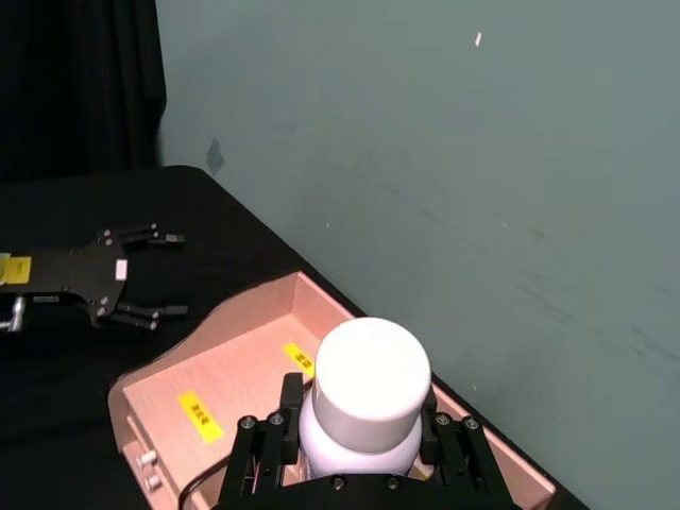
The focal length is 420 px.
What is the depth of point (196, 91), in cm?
81.4
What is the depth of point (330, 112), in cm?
55.4
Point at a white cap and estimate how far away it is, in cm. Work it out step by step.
Position in the image: (372, 367)
Opposite edges: (343, 445), (391, 323)
Size in the image = sqrt((391 - 343)^2 + (445 - 323)^2) = 131 px
True size ≈ 3.9 cm
Distance = focal length * true size / size in the image = 420 * 3.9 / 131 = 12.5 cm
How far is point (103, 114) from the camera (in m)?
0.871
